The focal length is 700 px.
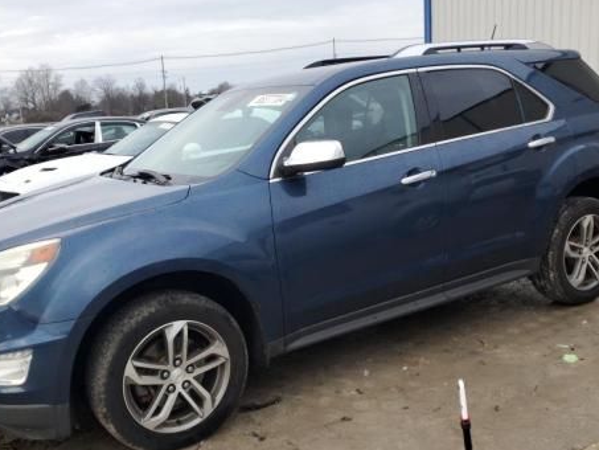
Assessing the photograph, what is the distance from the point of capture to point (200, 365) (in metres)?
3.40

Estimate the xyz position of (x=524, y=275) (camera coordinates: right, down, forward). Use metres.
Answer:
(1.52, 0.35, 4.73)

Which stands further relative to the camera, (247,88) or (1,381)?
(247,88)

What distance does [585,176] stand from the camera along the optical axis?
4.84 meters

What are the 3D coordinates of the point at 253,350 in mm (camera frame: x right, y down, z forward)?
(-247, 668, 3685)

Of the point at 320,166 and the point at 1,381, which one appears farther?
the point at 320,166

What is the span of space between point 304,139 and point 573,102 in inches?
85.2

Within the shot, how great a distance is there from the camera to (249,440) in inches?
136

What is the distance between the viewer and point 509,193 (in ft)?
14.6

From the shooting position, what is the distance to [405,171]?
402cm

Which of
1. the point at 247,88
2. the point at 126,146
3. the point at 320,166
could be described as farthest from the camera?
the point at 126,146

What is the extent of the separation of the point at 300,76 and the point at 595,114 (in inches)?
86.3

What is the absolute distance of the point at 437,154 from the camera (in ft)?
13.7

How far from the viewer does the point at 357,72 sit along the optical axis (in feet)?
13.4

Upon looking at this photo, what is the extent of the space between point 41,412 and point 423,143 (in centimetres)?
256

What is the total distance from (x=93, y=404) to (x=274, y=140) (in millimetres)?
1615

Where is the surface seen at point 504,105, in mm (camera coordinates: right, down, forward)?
(1332, -776, 4603)

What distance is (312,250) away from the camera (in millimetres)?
3675

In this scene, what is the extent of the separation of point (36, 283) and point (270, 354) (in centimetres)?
127

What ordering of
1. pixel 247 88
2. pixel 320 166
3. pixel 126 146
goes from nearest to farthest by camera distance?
pixel 320 166 → pixel 247 88 → pixel 126 146

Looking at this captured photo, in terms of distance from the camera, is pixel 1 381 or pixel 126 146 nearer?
pixel 1 381

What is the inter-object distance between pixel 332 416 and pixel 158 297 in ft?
3.79

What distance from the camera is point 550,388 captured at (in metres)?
3.84
